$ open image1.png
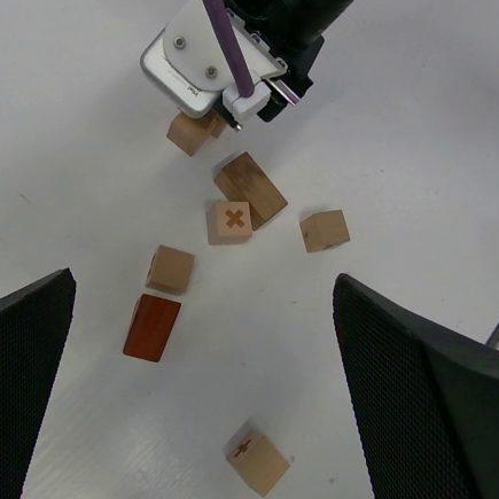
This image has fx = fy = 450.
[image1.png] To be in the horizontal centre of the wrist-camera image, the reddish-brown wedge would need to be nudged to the right.
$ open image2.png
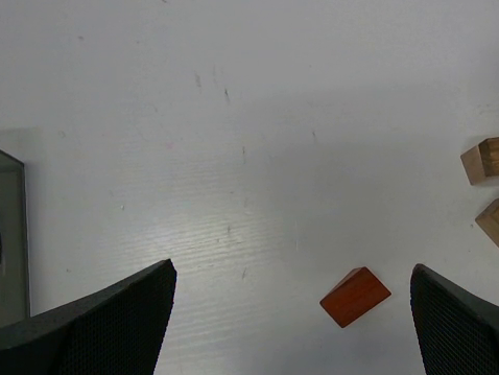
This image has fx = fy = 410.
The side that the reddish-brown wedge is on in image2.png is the right.
